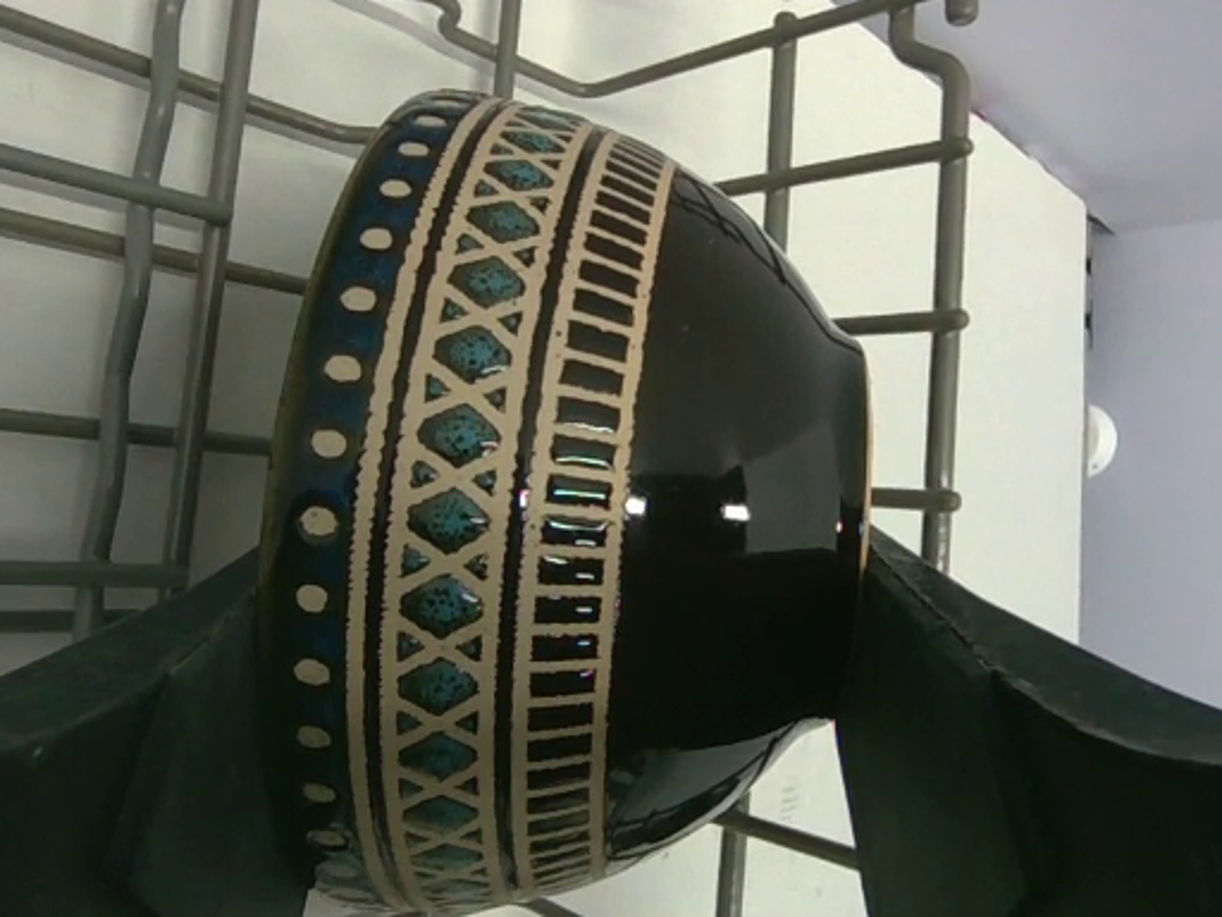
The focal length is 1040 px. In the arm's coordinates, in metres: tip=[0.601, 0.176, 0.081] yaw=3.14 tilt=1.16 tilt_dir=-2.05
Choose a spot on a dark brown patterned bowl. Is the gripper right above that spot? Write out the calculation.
Dark brown patterned bowl: at (557, 514)
Going straight down, the gripper lands at: (348, 508)
Error right in the image ≈ -0.039 m (as if seen from straight overhead; perspective puts the point's pixel right of the landing spot)
Error up in the image ≈ 0.003 m
Image right, in the arm's axes = (cos(yaw), sin(yaw)) = (cos(3.14), sin(3.14)) = (-1.000, 0.002)
Image up, in the arm's axes = (-sin(yaw), cos(yaw)) = (-0.002, -1.000)
Move = error right × image right + error up × image up = -0.039 × (-1.000, 0.002) + 0.003 × (-0.002, -1.000) = (0.039, -0.003) m
Goal = tip + move = (0.601, 0.176) + (0.039, -0.003) = (0.640, 0.173) m
Length of the move = √(0.039² + (-0.003)²) = 0.039 m
Lined up (within 0.02 m)? 0.039 ≥ 0.02, so no
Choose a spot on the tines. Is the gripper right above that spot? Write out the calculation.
Tines: at (132, 187)
Going straight down, the gripper lands at: (348, 508)
Error right in the image ≈ -0.044 m
Error up in the image ≈ 0.050 m
Image right, in the arm's axes = (cos(yaw), sin(yaw)) = (cos(3.14), sin(3.14)) = (-1.000, 0.002)
Image up, in the arm's axes = (-sin(yaw), cos(yaw)) = (-0.002, -1.000)
Move = error right × image right + error up × image up = -0.044 × (-1.000, 0.002) + 0.050 × (-0.002, -1.000) = (0.044, -0.050) m
Goal = tip + move = (0.601, 0.176) + (0.044, -0.050) = (0.645, 0.126) m
Length of the move = √(0.044² + (-0.050)²) = 0.067 m
Lined up (within 0.02 m)? 0.067 ≥ 0.02, so no
